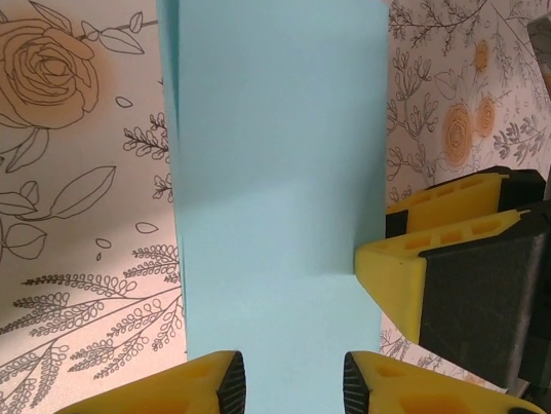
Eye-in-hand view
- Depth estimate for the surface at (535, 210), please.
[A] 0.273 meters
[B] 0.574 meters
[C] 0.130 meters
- C
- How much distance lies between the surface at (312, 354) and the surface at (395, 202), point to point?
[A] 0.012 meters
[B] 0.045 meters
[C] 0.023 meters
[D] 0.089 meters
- D
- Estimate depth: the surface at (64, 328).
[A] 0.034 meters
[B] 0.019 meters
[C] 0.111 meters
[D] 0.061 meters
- C
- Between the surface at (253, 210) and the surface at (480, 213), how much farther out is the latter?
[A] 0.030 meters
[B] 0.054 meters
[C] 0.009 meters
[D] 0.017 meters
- A
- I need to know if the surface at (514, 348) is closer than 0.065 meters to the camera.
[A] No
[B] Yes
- A
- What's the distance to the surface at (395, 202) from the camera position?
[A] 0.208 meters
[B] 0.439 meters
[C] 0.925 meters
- A
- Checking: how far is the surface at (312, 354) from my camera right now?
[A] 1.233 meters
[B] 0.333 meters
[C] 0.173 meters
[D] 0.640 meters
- C
